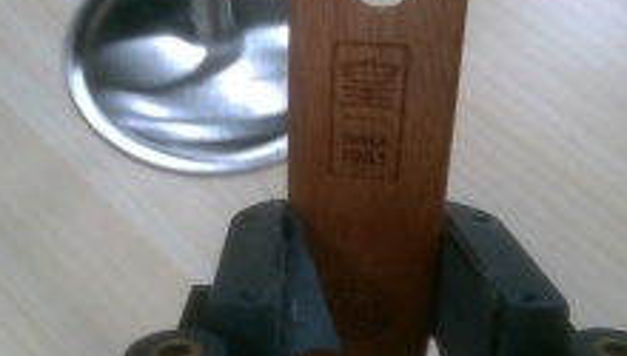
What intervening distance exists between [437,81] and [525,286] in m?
0.032

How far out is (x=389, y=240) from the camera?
96 mm

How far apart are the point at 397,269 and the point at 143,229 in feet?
0.639

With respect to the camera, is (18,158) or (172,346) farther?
(18,158)

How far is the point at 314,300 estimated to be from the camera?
9.0cm

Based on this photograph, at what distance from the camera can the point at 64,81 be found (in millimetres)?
303

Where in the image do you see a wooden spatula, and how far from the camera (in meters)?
(380, 123), 0.092 meters

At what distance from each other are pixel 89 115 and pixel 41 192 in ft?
0.138

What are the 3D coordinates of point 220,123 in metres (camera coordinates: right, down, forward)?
(-0.044, -0.025, 0.292)

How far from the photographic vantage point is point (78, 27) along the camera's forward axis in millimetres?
309

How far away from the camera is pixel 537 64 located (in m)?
0.327

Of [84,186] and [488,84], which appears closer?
[84,186]

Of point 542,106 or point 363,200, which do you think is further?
point 542,106

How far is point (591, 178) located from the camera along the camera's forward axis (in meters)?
0.298

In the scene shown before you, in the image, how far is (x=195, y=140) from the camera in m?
0.287

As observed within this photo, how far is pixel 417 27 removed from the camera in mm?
89

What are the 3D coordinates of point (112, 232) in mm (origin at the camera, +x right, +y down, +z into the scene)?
(-88, 24, 269)

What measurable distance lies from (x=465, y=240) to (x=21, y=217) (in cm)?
23.5
